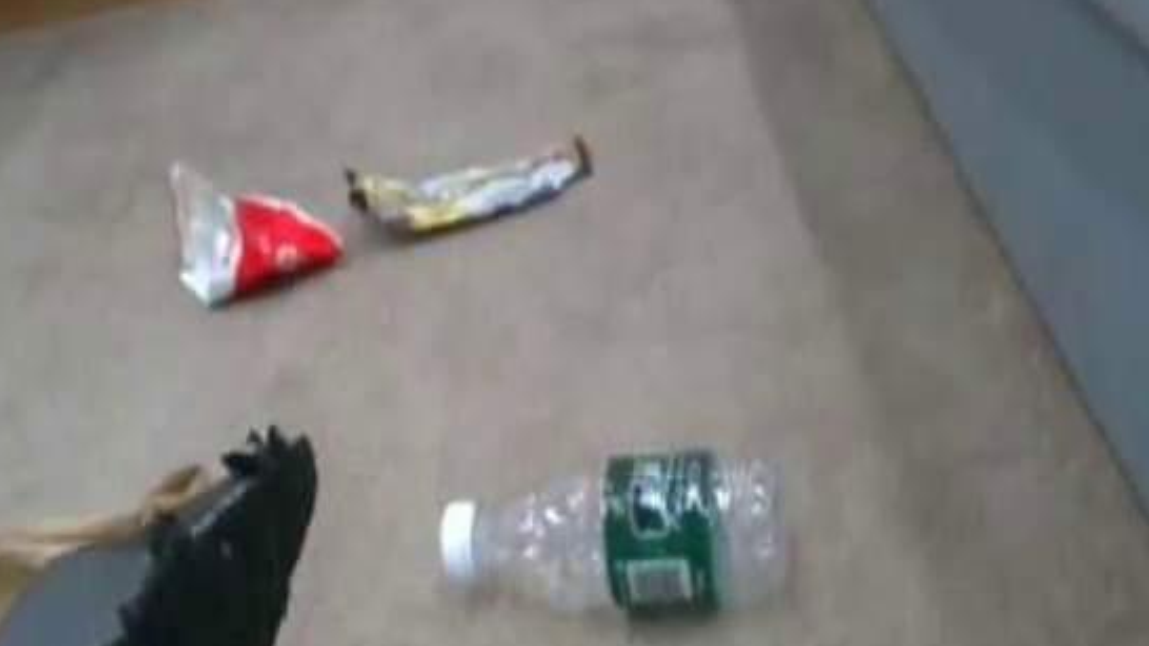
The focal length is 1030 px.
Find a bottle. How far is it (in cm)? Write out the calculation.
Location: (668, 531)
Endpoints: (443, 553), (781, 524)
Size in the image = √((781 - 443)² + (553 - 524)²) = 339 px
Actual size ≈ 17.5 cm
Depth = focal length × actual size / size in the image = 1030 × 17.5 / 339 = 53.2 cm
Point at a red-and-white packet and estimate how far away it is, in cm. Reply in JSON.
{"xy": [253, 240], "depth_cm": 79.7}
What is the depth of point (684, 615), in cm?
53.1
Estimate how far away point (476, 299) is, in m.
0.76
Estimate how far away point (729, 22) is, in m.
1.03
